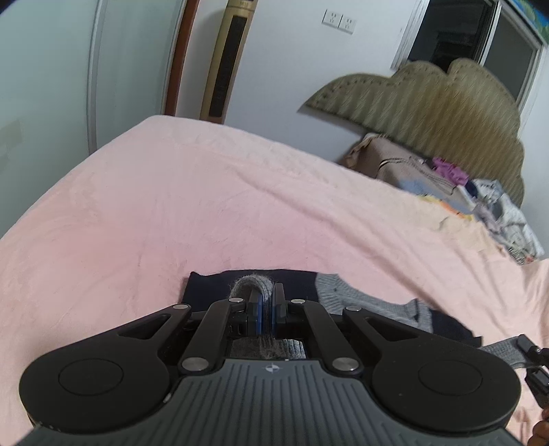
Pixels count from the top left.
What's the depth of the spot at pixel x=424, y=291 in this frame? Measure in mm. 388 millimetres.
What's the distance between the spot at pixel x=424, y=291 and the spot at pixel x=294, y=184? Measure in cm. 32.7 centimetres.
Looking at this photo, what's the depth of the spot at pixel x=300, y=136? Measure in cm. 141.3 centimetres.
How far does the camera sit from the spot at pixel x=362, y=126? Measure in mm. 1302 millimetres.
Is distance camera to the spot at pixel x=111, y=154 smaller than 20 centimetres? No.
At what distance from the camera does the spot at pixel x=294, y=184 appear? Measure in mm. 512 millimetres.
